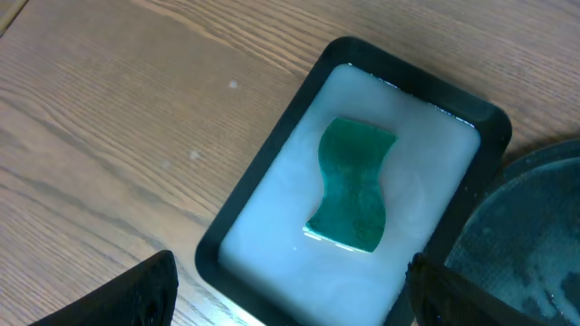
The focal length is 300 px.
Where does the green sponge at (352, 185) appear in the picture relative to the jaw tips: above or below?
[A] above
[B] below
[A] above

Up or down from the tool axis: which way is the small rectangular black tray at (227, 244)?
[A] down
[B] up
[A] down

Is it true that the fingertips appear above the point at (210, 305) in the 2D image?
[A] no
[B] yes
[B] yes

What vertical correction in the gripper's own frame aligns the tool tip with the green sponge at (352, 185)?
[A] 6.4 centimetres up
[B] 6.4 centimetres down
[B] 6.4 centimetres down

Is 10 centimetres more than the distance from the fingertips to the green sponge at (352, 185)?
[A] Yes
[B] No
[B] No

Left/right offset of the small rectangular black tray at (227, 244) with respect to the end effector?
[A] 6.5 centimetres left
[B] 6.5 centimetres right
[A] 6.5 centimetres left

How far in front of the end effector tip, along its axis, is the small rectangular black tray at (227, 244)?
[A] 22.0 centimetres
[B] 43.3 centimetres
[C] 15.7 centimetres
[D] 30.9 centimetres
[C] 15.7 centimetres

